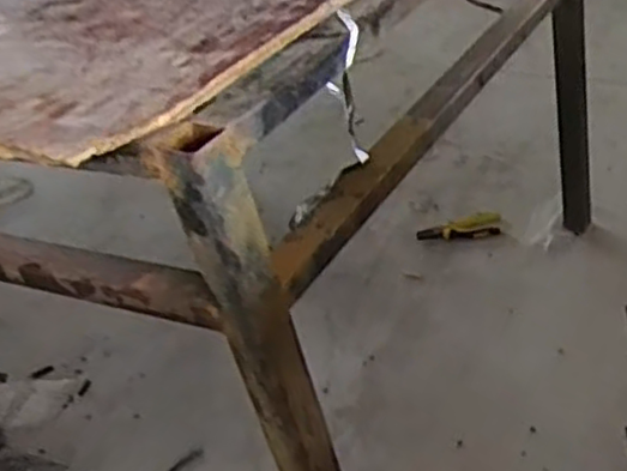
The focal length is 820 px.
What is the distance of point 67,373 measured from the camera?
1.596 metres

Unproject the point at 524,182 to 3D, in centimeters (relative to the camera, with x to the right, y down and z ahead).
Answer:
(46.8, -11.8, 177.5)

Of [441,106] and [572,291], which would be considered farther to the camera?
[572,291]

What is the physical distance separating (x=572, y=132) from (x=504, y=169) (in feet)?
0.907

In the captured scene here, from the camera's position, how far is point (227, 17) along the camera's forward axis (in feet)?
2.836

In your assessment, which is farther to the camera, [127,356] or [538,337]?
[127,356]

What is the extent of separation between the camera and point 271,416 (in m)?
0.850

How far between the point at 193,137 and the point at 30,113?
14.0cm

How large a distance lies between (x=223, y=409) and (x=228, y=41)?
2.473 feet

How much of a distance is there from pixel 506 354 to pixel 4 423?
2.882 feet

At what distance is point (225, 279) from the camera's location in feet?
2.423

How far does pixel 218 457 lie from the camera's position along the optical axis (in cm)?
135.5

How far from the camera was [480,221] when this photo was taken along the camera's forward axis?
67.69 inches

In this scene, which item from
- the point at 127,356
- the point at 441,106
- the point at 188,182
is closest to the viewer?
the point at 188,182

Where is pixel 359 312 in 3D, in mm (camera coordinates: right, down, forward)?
(91, 152, 1609)

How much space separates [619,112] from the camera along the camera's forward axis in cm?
197.0

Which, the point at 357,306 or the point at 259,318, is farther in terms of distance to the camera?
the point at 357,306

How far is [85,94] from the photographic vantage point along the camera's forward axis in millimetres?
777

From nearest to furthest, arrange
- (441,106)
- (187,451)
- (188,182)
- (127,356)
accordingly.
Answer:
1. (188,182)
2. (441,106)
3. (187,451)
4. (127,356)

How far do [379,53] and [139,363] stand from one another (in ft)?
4.329

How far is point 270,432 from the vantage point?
863 mm

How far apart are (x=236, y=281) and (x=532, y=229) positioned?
1.078 m

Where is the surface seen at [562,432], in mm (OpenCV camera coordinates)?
(398, 315, 1259)
